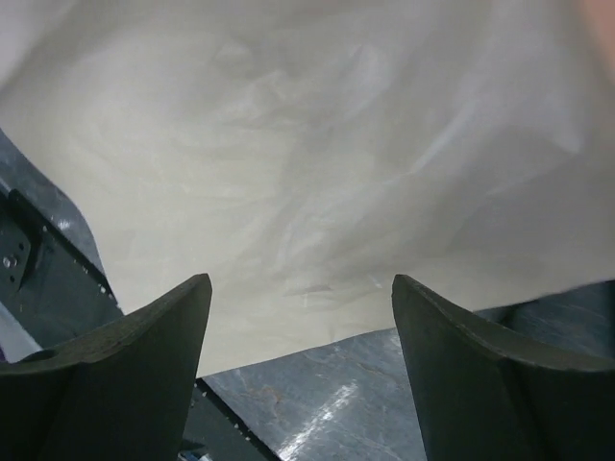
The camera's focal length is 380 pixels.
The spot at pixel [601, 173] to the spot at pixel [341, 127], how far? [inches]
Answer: 4.4
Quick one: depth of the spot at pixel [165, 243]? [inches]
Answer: 10.1
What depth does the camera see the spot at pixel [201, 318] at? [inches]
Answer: 5.5
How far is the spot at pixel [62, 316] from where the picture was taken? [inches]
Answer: 12.8
